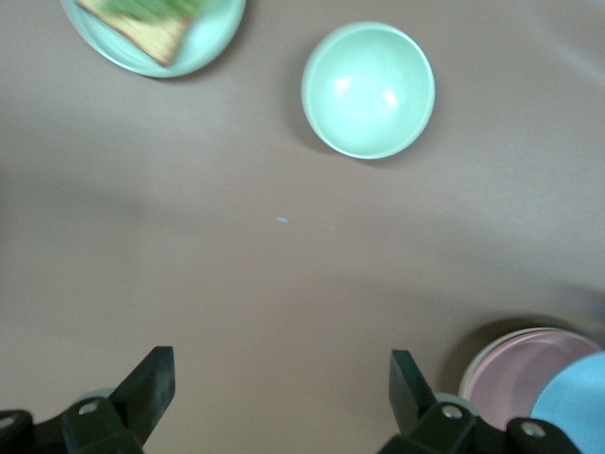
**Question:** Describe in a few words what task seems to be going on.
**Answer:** Handling dishes and food

**Question:** Depth estimate for the pink plate at (525,379), please. Report lengths in inches. Just the number.
**Answer:** 19

**Question:** How far would I have to move to get from the point at (194,391) to the point at (507,50) in a straight line, in inches? Just the number.
**Answer:** 23

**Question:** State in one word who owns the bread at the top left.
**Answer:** Unknown

**Question:** need distance the pink plate at (525,379) to the green bowl at (369,90)
Report lengths in inches. Just the number.
**Answer:** 17

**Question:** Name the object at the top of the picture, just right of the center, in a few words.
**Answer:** A mint green bowl

**Question:** What is the depth separation between the green bowl at (369,90) and the point at (146,337), the farther of the two, in inches? Just the number.
**Answer:** 3

